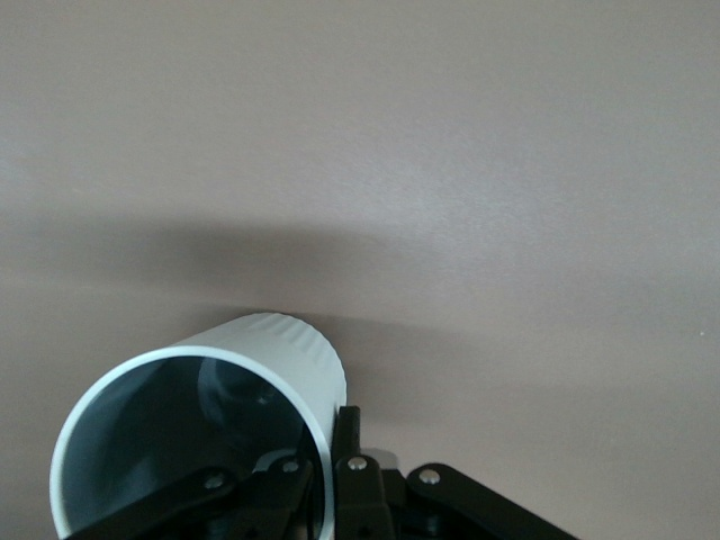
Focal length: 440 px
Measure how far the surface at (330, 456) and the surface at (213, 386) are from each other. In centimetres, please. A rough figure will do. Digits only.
10
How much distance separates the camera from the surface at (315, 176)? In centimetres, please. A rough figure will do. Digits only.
21
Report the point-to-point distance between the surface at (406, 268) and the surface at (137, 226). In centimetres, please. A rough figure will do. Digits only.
13
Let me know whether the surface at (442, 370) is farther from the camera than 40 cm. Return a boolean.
False
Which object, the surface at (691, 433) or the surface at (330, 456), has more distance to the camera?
surface at (691, 433)
